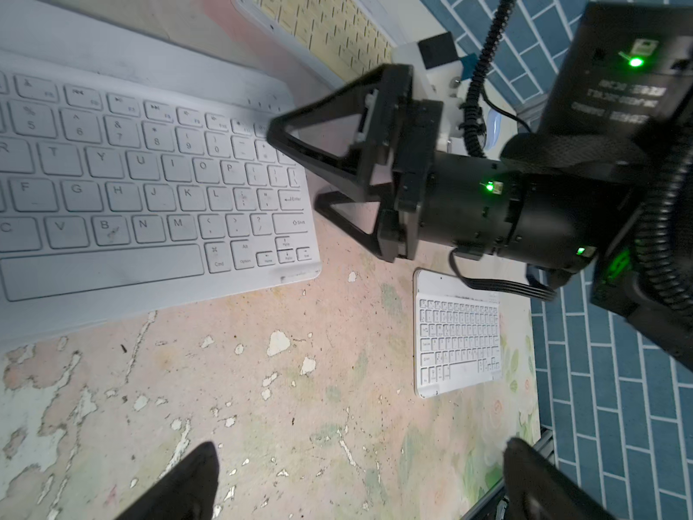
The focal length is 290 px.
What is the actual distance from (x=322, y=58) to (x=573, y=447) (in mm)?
844

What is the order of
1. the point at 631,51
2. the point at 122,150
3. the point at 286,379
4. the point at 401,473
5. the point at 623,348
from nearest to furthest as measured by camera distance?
the point at 631,51 → the point at 122,150 → the point at 286,379 → the point at 401,473 → the point at 623,348

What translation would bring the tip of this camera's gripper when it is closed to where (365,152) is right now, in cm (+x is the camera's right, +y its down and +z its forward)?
(0.6, -11.1, 7.3)

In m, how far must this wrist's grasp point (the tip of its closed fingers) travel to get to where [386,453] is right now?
0.256

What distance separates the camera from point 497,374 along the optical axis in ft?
1.589

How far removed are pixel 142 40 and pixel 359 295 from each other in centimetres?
24.3

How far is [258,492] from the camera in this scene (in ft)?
0.703

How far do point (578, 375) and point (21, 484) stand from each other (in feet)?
2.741

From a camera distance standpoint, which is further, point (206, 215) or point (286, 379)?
point (286, 379)

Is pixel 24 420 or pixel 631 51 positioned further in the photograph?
pixel 24 420

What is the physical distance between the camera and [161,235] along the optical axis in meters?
0.195

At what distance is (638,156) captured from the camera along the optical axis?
0.126 meters

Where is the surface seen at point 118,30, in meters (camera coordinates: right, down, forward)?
(-0.140, -0.132, 0.196)

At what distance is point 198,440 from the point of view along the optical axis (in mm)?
195

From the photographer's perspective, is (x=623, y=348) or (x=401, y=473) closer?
(x=401, y=473)

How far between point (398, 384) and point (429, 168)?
0.239 meters

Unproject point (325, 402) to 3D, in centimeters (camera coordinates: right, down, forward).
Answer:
(-1.8, 12.2, 26.1)

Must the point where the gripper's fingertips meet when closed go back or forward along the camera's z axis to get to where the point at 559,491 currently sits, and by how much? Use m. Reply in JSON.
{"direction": "back", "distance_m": 0.029}

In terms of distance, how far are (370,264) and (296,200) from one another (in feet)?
0.344

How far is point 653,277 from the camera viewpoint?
12.4cm

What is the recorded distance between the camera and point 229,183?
0.748ft

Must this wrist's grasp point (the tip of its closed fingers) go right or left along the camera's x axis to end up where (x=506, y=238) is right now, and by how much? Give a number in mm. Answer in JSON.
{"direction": "right", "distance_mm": 89}

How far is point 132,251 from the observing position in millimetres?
185

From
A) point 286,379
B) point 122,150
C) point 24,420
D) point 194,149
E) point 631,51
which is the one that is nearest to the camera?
point 631,51

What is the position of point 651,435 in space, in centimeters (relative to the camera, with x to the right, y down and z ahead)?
(59.3, 31.7, 51.4)

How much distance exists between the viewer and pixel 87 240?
173mm

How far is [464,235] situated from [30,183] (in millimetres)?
238
